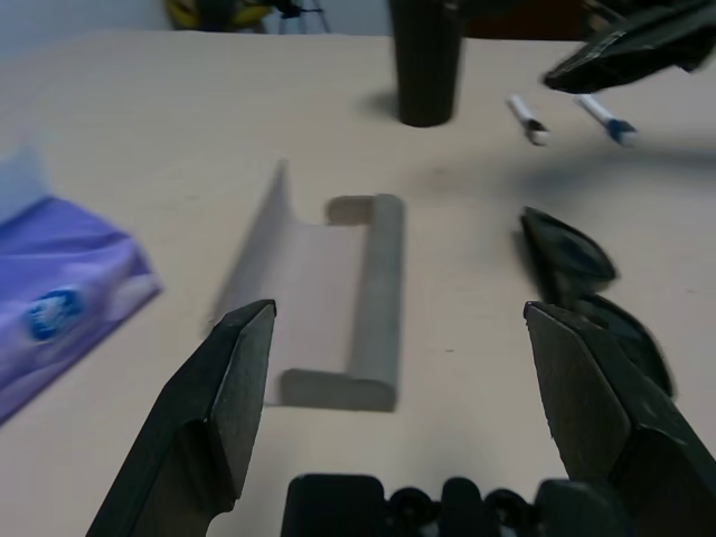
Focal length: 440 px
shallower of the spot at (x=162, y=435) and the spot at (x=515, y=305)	the spot at (x=162, y=435)
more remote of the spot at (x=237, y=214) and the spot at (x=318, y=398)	the spot at (x=237, y=214)
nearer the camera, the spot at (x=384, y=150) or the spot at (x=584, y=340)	the spot at (x=584, y=340)
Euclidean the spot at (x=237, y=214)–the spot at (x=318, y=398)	188 mm
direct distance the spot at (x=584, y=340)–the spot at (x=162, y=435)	82 mm
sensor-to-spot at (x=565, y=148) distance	375 mm
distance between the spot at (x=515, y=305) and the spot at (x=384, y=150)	214 mm
